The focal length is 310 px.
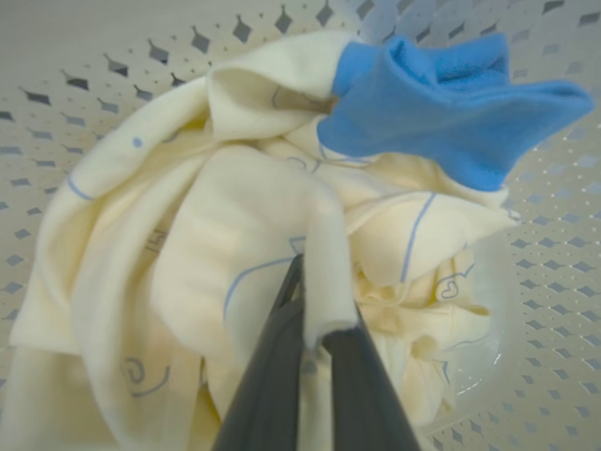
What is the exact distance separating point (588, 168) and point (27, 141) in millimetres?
179

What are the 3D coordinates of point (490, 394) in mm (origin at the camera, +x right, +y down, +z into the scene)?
(105, 94, 164)

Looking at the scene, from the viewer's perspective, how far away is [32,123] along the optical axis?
8.7 centimetres

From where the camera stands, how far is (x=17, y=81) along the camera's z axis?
2.86 inches

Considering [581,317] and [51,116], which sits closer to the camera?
[51,116]

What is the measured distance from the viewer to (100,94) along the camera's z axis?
0.09 m

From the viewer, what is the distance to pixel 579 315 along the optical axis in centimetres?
11.6

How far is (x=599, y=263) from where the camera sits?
0.342ft

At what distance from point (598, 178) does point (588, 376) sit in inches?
3.21

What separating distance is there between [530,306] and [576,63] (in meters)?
0.11

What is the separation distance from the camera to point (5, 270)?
4.60 inches

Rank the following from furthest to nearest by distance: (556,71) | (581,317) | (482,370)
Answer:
(482,370)
(581,317)
(556,71)

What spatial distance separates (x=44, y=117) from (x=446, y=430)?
9.21 inches

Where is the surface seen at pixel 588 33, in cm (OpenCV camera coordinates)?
(7.3, -4.9, 6.9)

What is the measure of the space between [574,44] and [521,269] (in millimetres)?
100

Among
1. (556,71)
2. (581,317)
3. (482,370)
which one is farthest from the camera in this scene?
(482,370)

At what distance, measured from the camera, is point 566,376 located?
0.409 ft

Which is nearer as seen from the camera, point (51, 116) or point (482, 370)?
point (51, 116)

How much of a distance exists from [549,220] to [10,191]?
0.20 m

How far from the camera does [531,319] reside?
0.456 feet

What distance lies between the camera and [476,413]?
16.8 centimetres

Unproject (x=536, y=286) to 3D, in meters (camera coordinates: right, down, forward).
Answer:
(0.107, 0.028, 0.133)
